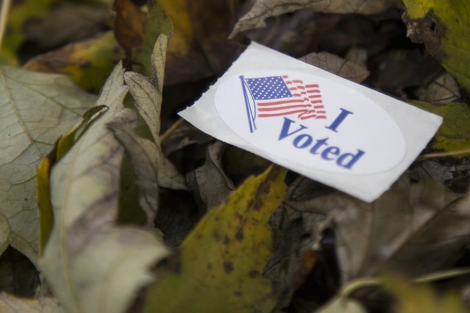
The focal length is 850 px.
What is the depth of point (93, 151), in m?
0.189
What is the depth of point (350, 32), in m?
0.248
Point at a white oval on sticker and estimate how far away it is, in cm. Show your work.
Pixel: (310, 121)
Opposite edges: (217, 91), (406, 152)
Size in the image = √((406 - 217)² + (152 - 91)²) = 199 px
Real size ≈ 4.7 cm
Depth = focal length × real size / size in the image = 850 × 4.7 / 199 = 20.1 cm
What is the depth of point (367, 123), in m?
0.200
